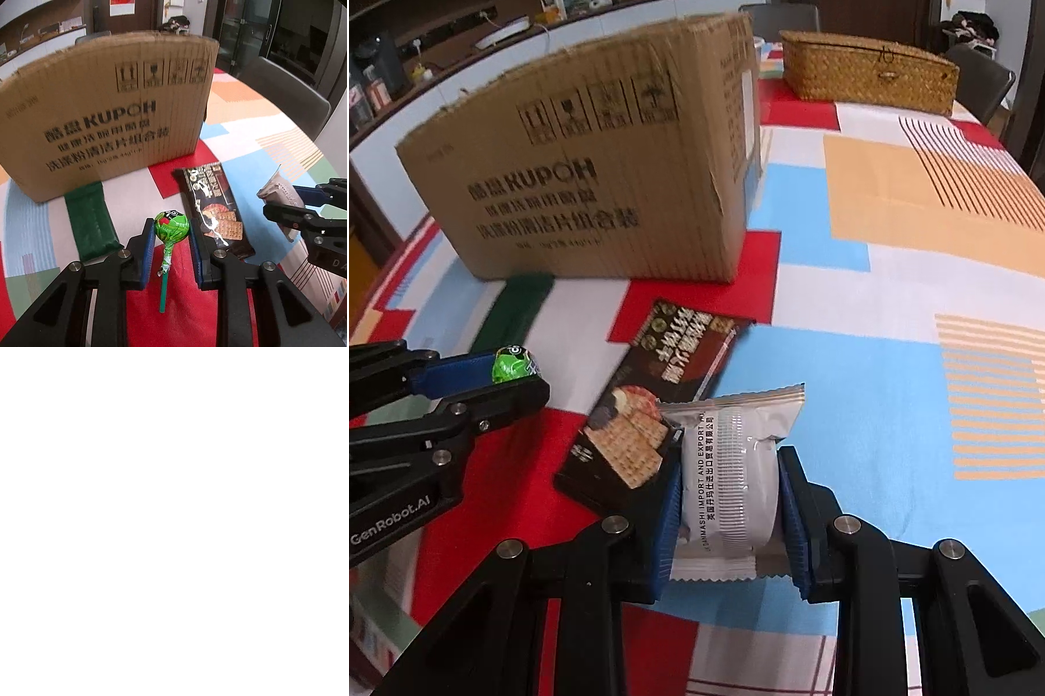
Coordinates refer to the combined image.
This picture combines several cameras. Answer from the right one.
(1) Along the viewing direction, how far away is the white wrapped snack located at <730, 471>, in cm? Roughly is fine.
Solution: Depth: 9 cm.
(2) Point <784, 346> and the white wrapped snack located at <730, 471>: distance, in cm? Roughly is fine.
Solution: They're about 10 cm apart.
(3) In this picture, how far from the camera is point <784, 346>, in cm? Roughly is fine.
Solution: I'd estimate 18 cm.
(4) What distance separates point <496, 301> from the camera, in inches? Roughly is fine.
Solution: It's 10 in away.
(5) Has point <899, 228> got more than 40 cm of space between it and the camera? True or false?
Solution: False.
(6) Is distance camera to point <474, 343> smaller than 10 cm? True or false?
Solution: False.
